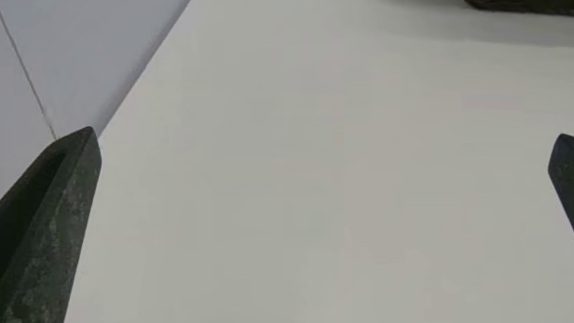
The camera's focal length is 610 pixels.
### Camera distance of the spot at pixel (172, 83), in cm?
48.7 centimetres

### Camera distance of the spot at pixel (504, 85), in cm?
45.0 centimetres

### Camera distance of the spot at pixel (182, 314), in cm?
32.8 centimetres

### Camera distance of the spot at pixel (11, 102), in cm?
35.9 centimetres

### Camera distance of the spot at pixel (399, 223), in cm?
36.1 centimetres

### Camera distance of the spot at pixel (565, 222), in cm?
35.0 centimetres

